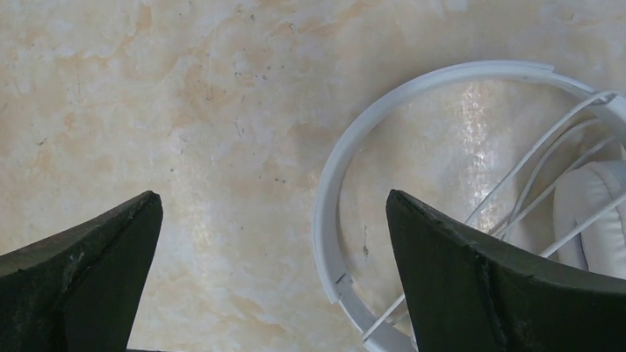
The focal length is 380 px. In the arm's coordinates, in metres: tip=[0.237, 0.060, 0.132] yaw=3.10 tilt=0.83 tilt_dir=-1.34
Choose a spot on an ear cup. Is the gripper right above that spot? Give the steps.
Ear cup: pixel (610, 251)
Where the gripper would land: (325, 160)
Gap right in the picture ≈ 0.138 m
Gap up in the picture ≈ -0.027 m
Picture right, in the arm's axes = (cos(yaw), sin(yaw)) = (cos(3.10), sin(3.10)) = (-0.999, 0.042)
Picture up, in the arm's axes = (-sin(yaw), cos(yaw)) = (-0.042, -0.999)
Move = gap right · picture right + gap up · picture up = 0.138 · (-0.999, 0.042) + (-0.027) · (-0.042, -0.999) = (-0.137, 0.033) m
Target = tip + move = (0.237, 0.060) + (-0.137, 0.033) = (0.100, 0.093) m
Distance to move = √((-0.137)² + 0.033²) = 0.141 m
Lined up (within 0.02 m)? 0.141 ≥ 0.02, so no
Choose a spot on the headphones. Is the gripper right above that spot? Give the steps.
Headphones: pixel (605, 190)
Where the gripper would land: (325, 160)
Gap right in the picture ≈ 0.139 m
Gap up in the picture ≈ -0.002 m
Picture right, in the arm's axes = (cos(yaw), sin(yaw)) = (cos(3.10), sin(3.10)) = (-0.999, 0.042)
Picture up, in the arm's axes = (-sin(yaw), cos(yaw)) = (-0.042, -0.999)
Move = gap right · picture right + gap up · picture up = 0.139 · (-0.999, 0.042) + (-0.002) · (-0.042, -0.999) = (-0.139, 0.008) m
Target = tip + move = (0.237, 0.060) + (-0.139, 0.008) = (0.098, 0.068) m
Distance to move = √((-0.139)² + 0.008²) = 0.139 m
Lined up (within 0.02 m)? 0.139 ≥ 0.02, so no
